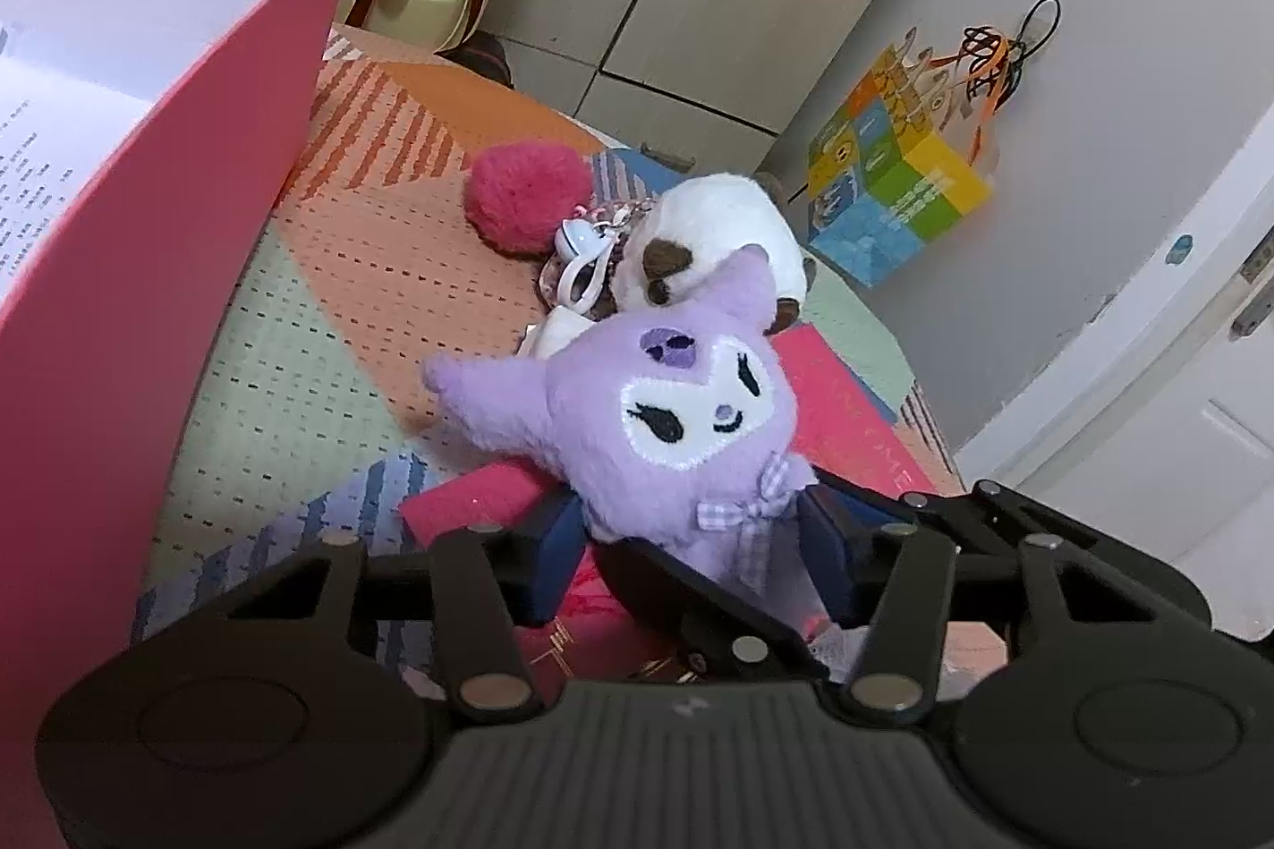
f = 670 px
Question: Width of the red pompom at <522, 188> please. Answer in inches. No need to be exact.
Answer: Something like 2 in.

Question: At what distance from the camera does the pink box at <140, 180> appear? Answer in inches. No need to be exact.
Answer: Roughly 3 in from the viewpoint.

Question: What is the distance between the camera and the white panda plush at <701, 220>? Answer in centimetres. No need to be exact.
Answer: I'd say 23 cm.

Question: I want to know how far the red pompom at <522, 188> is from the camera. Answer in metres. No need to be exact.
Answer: 0.27 m, roughly.

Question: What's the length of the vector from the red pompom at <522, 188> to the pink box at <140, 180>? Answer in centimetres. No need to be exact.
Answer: It's about 19 cm.

